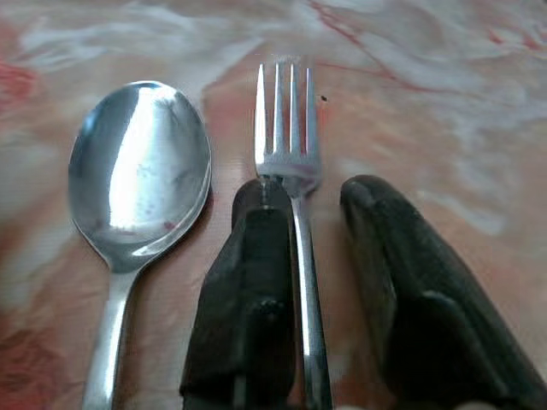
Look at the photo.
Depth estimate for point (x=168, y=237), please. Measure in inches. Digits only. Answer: 4
